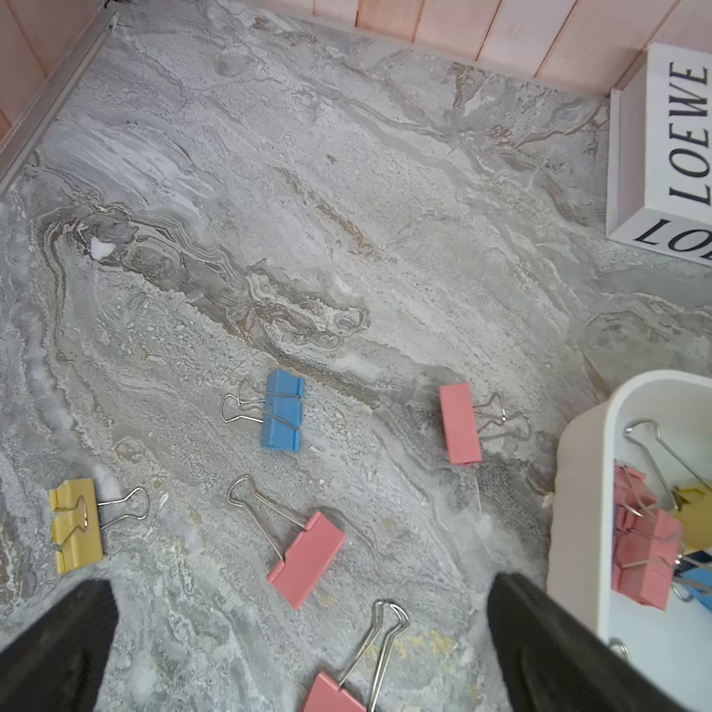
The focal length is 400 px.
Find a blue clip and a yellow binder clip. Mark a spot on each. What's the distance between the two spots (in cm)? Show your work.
Blue clip: at (285, 387), depth ≈ 28.0 cm
Yellow binder clip: at (76, 532), depth ≈ 24.5 cm
Gap across the image ≈ 15.1 cm
Depth gap = 28.0 - 24.5 = 3.5 cm
Total distance = √(gap across the image² + depth gap²) = √(15.1² + 3.5²) = 15.5 cm
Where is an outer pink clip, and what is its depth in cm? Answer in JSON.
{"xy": [301, 567], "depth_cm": 24.6}
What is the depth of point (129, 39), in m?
0.40
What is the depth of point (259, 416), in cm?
28.8
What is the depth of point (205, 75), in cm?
38.4
